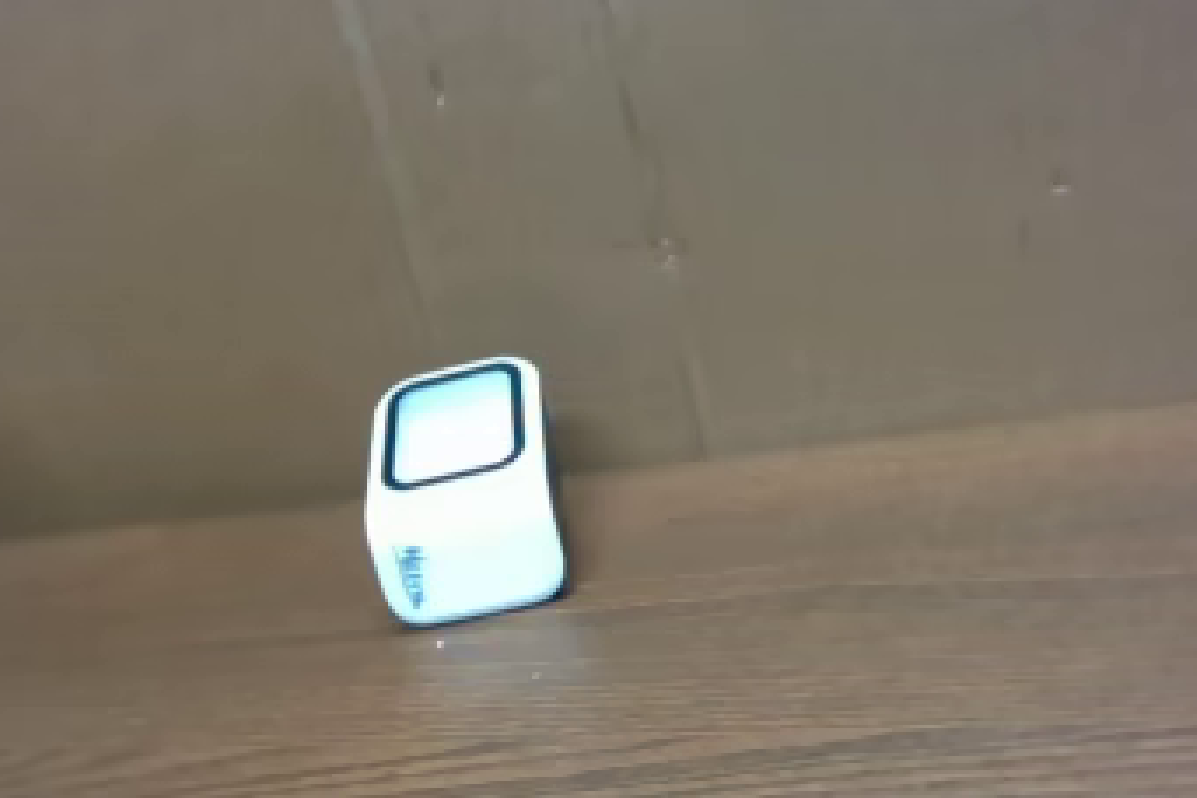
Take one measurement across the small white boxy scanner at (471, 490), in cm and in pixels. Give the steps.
True size ≈ 8.7 cm
Edge pixels: (370, 505), (550, 479)
Apparent size = sqrt((550 - 370)^2 + (505 - 479)^2) = 182 px
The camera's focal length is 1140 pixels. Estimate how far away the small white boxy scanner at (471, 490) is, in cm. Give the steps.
Depth = focal length * true size / apparent size = 1140 * 8.7 / 182 = 54.5 cm
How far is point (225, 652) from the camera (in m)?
0.589
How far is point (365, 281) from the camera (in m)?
0.672
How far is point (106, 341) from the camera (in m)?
0.753
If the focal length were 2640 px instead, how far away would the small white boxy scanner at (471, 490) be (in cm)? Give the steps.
Depth = focal length * true size / apparent size = 2640 * 8.7 / 182 = 126.2 cm
